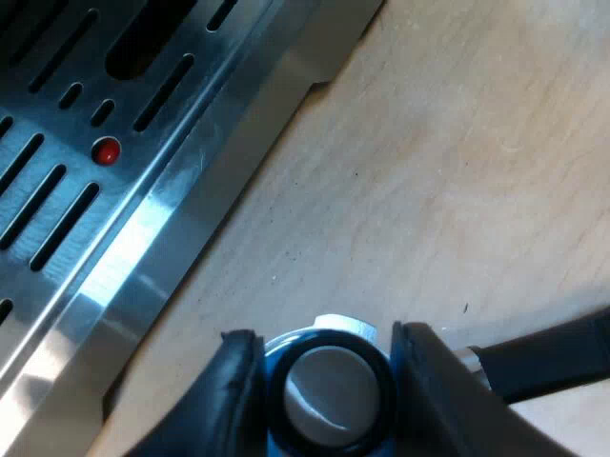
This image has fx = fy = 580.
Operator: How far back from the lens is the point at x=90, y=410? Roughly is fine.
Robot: ~0.21 m
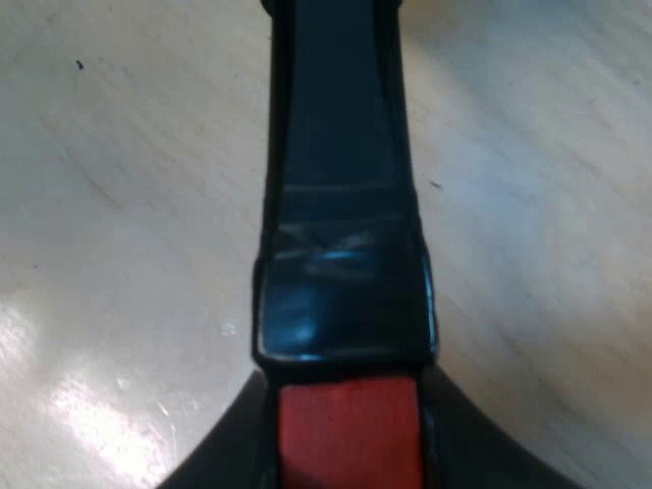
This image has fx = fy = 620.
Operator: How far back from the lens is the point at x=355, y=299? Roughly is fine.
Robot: ~0.09 m
